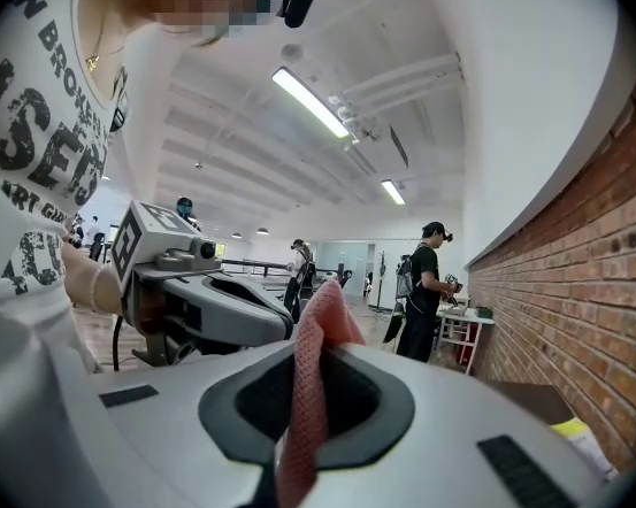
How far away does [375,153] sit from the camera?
2.68 m

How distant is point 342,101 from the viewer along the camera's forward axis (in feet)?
4.85

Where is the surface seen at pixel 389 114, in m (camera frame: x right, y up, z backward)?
(1.026, 1.981, -1.941)

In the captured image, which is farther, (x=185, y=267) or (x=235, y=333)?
(x=185, y=267)

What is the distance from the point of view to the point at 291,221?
6.09 m

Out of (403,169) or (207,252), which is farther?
(403,169)

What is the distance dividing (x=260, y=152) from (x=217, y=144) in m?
0.96

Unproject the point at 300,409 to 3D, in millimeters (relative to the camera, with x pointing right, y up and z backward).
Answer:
(-9, -83, -73)

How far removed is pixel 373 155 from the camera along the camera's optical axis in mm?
2757

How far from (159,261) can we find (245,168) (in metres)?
4.81

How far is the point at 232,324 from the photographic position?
0.10 meters

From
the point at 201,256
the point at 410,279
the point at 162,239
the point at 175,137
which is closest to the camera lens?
the point at 162,239

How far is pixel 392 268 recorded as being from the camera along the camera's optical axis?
200.70 inches

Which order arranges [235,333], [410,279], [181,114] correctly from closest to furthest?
1. [235,333]
2. [410,279]
3. [181,114]

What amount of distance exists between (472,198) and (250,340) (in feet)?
11.17

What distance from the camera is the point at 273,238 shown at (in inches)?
235.96

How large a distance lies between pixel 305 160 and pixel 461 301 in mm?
4820

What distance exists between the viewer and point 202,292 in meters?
0.10

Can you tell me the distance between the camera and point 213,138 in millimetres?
2516

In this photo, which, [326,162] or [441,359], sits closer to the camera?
[441,359]

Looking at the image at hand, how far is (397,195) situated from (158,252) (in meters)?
4.43

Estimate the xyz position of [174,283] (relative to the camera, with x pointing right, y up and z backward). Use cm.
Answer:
(-10.1, -2.1, -10.0)

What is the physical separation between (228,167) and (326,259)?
4178mm
